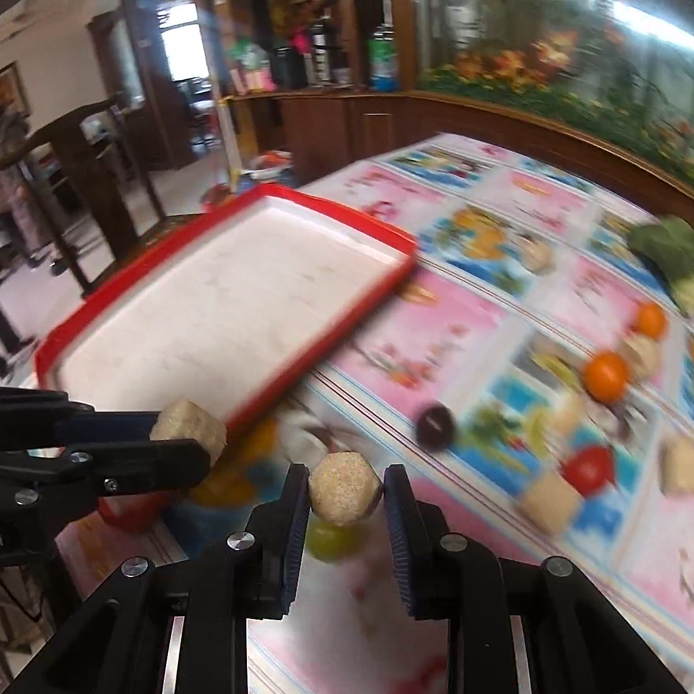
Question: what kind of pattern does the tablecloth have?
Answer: colourful squares with flowers and fruit

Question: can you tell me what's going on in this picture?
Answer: a black gripper holds a small pale lump over a table with a bright patterned cloth, a red-rimmed white tray and scattered fruit and veg-like items, with a second gripper at the left.

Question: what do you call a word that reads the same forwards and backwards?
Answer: a palindrome

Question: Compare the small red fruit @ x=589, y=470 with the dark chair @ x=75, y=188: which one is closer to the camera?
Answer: Pretty sure it's the small red fruit.

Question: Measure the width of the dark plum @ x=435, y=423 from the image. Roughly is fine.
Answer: Around 23 millimetres across.

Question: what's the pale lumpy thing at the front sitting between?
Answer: the two black gripper fingers

